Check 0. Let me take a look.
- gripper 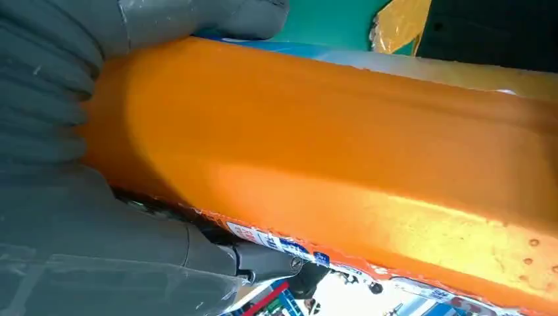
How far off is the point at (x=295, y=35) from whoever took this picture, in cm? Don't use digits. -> Thirty-three centimetres.
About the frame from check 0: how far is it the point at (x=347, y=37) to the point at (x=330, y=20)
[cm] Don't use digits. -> Five centimetres.
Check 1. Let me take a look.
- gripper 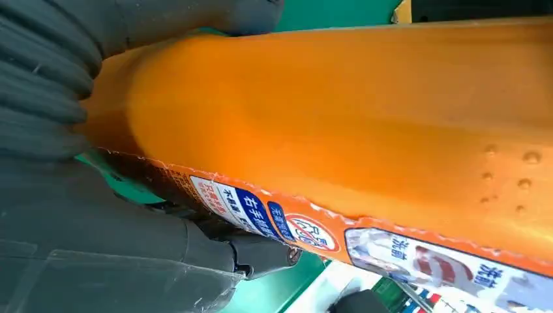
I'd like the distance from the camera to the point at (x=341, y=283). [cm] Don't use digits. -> Seventy-nine centimetres.
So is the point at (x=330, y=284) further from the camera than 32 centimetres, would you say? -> Yes.
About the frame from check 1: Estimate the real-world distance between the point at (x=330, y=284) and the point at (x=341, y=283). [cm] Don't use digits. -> Seven centimetres.
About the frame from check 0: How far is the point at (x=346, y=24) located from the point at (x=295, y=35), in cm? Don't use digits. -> Eight centimetres.
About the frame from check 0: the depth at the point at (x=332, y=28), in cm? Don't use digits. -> Thirty-five centimetres.
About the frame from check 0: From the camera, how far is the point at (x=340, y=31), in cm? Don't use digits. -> Thirty-seven centimetres.
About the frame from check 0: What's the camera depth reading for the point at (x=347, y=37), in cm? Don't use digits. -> Thirty-nine centimetres.
